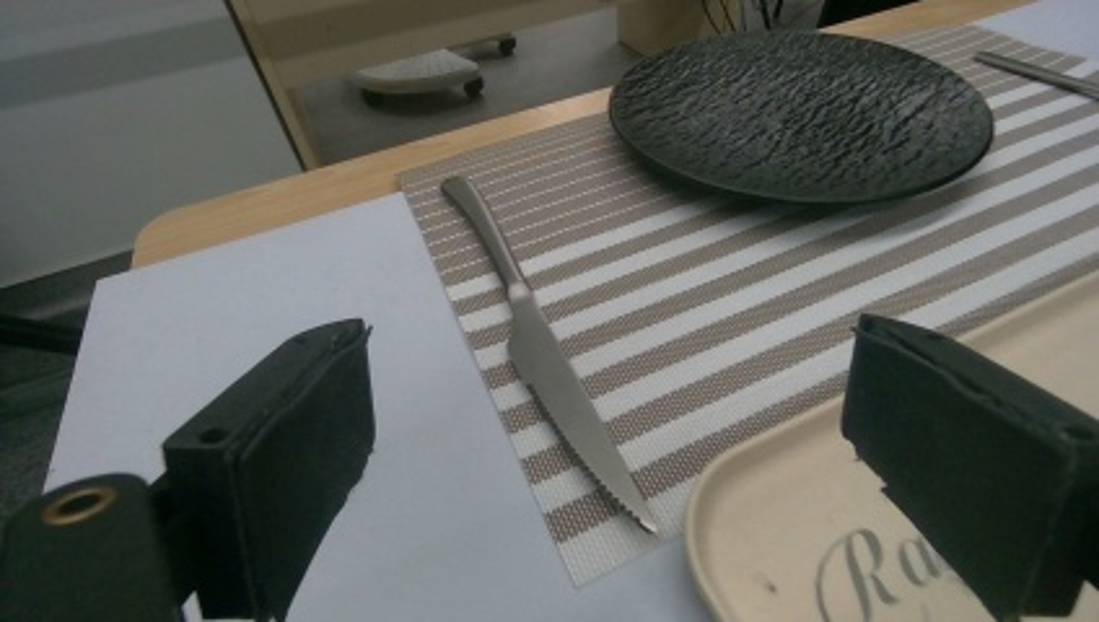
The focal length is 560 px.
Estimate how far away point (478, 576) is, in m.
0.175
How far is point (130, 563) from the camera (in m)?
0.050
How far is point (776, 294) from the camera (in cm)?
24.8
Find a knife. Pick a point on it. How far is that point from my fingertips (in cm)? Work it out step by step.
Where the fingertips would meet: pixel (598, 346), depth ≈ 11.4 cm
Knife: pixel (537, 351), depth ≈ 23.4 cm
Ahead = object depth - fingertip depth = 23.4 - 11.4 = 12.0 cm
Right of the fingertips ≈ -1.5 cm
Down from the fingertips ≈ 1.0 cm
Straight-line distance = √(ahead² + right² + down²) = √(12.0² + (-1.5)² + 1.0²) = 12.1 cm
